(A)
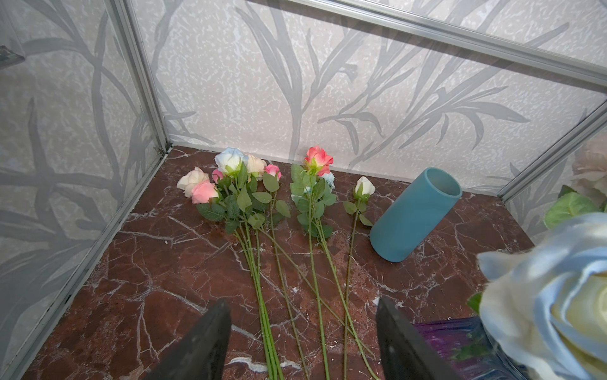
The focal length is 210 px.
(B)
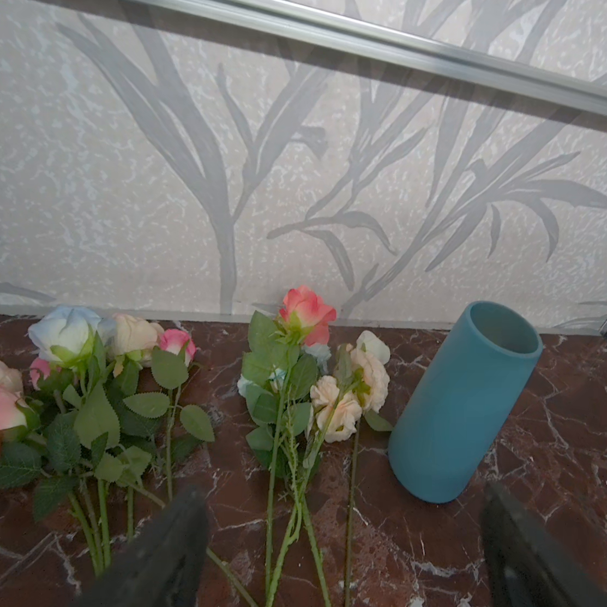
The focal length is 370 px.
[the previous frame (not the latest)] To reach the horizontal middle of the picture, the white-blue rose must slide left.
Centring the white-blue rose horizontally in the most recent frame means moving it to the right.
